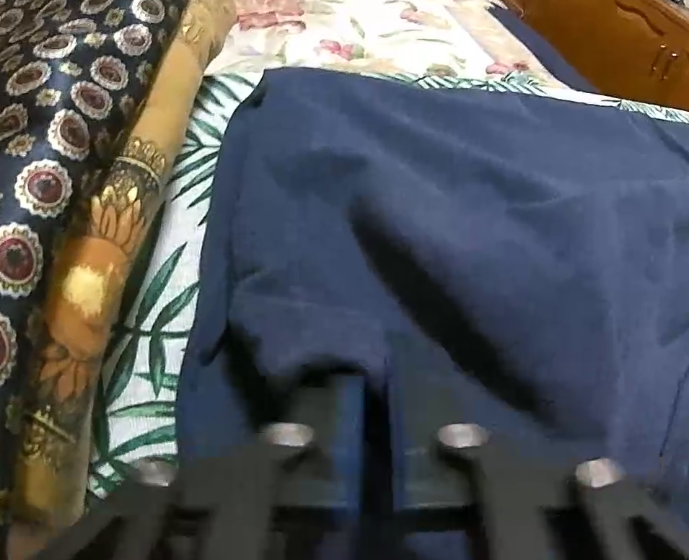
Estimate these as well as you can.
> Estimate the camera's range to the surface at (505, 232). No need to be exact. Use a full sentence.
Measured from the camera, the surface at (505, 232) is 149 mm away.
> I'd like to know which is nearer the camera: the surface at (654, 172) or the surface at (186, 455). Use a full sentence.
Between the surface at (654, 172) and the surface at (186, 455), the one more in the foreground is the surface at (186, 455).
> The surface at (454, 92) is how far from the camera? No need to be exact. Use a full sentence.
The distance from the camera to the surface at (454, 92) is 215 mm.
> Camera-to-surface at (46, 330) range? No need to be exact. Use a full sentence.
The estimated depth of the surface at (46, 330) from the camera is 86 mm.
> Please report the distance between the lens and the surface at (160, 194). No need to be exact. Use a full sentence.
The camera is separated from the surface at (160, 194) by 136 mm.
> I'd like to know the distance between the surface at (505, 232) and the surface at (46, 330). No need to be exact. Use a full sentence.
Between the surface at (505, 232) and the surface at (46, 330), the distance is 144 mm.
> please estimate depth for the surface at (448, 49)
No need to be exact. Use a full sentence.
In this image, the depth of the surface at (448, 49) is roughly 890 mm.
